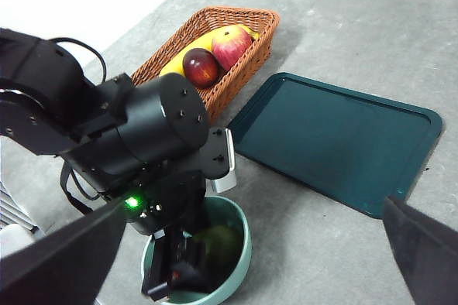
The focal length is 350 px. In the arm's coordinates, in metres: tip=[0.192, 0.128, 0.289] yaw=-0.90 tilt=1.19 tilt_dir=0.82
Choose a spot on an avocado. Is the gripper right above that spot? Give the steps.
Avocado: pixel (219, 243)
Spot straight below the gripper: below the picture
Offset right in the picture: about -0.105 m
Offset up in the picture: about 0.098 m
Picture right, in the arm's axes = (cos(yaw), sin(yaw)) = (cos(-0.90), sin(-0.90)) = (0.622, -0.783)
Picture up, in the arm's axes = (-sin(yaw), cos(yaw)) = (0.783, 0.622)
Move = offset right * picture right + offset up * picture up = -0.105 * (0.622, -0.783) + 0.098 * (0.783, 0.622) = (0.011, 0.143) m
Target = tip + move = (0.192, 0.128) + (0.011, 0.143) = (0.203, 0.271) m
Length of the move = sqrt(0.011^2 + 0.143^2) = 0.143 m
Lined up (within 0.02 m)? 0.143 >= 0.02, so no
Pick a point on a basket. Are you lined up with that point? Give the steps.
Basket: pixel (232, 87)
Spot straight below the gripper: below the picture
Offset right in the picture: about -0.111 m
Offset up in the picture: about 0.364 m
Picture right, in the arm's axes = (cos(yaw), sin(yaw)) = (cos(-0.90), sin(-0.90)) = (0.622, -0.783)
Picture up, in the arm's axes = (-sin(yaw), cos(yaw)) = (0.783, 0.622)
Move = offset right * picture right + offset up * picture up = -0.111 * (0.622, -0.783) + 0.364 * (0.783, 0.622) = (0.216, 0.313) m
Target = tip + move = (0.192, 0.128) + (0.216, 0.313) = (0.408, 0.441) m
Length of the move = sqrt(0.216^2 + 0.313^2) = 0.380 m
Lined up (within 0.02 m)? 0.380 >= 0.02, so no
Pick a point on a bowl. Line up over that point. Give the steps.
Bowl: pixel (239, 266)
Spot straight below the gripper: below the picture
Offset right in the picture: about -0.082 m
Offset up in the picture: about 0.072 m
Picture right, in the arm's axes = (cos(yaw), sin(yaw)) = (cos(-0.90), sin(-0.90)) = (0.622, -0.783)
Picture up, in the arm's axes = (-sin(yaw), cos(yaw)) = (0.783, 0.622)
Move = offset right * picture right + offset up * picture up = -0.082 * (0.622, -0.783) + 0.072 * (0.783, 0.622) = (0.005, 0.109) m
Target = tip + move = (0.192, 0.128) + (0.005, 0.109) = (0.197, 0.237) m
Length of the move = sqrt(0.005^2 + 0.109^2) = 0.109 m
Already lined up (within 0.02 m)? 0.109 >= 0.02, so no
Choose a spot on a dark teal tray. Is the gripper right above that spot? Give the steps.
Dark teal tray: pixel (333, 141)
Spot straight below the gripper: below the picture
Offset right in the picture: about 0.022 m
Offset up in the picture: about 0.245 m
Picture right, in the arm's axes = (cos(yaw), sin(yaw)) = (cos(-0.90), sin(-0.90)) = (0.622, -0.783)
Picture up, in the arm's axes = (-sin(yaw), cos(yaw)) = (0.783, 0.622)
Move = offset right * picture right + offset up * picture up = 0.022 * (0.622, -0.783) + 0.245 * (0.783, 0.622) = (0.206, 0.135) m
Target = tip + move = (0.192, 0.128) + (0.206, 0.135) = (0.398, 0.263) m
Length of the move = sqrt(0.206^2 + 0.135^2) = 0.246 m
Lined up (within 0.02 m)? 0.246 >= 0.02, so no
